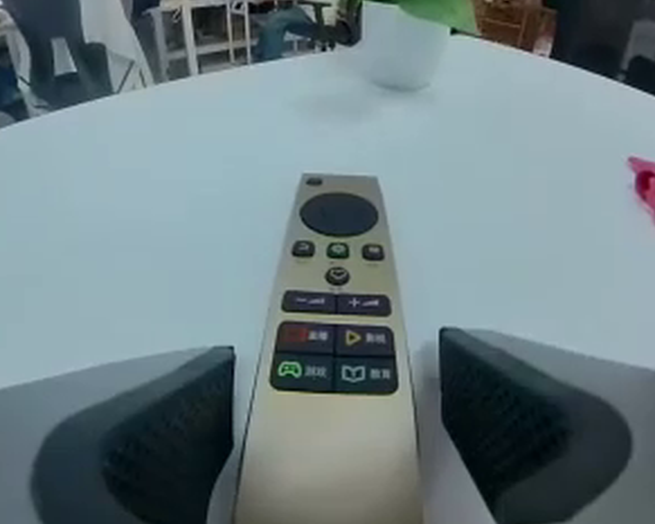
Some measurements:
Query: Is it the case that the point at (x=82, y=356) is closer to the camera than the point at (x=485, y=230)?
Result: Yes
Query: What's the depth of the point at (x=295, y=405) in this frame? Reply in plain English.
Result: Along the camera's viewing axis, the point at (x=295, y=405) is 8.7 cm out.
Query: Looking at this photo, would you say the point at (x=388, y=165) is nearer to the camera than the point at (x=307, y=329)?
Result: No
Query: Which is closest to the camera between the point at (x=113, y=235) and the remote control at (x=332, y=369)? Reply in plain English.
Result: Comparing the point at (x=113, y=235) and the remote control at (x=332, y=369), the smaller distance from the camera belongs to the remote control at (x=332, y=369).
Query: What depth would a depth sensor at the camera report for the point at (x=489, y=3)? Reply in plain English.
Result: The distance from the camera to the point at (x=489, y=3) is 305.8 cm.
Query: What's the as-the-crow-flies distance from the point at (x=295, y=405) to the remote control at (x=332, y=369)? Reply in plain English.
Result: The 3D distance between the point at (x=295, y=405) and the remote control at (x=332, y=369) comes to 1.3 cm.
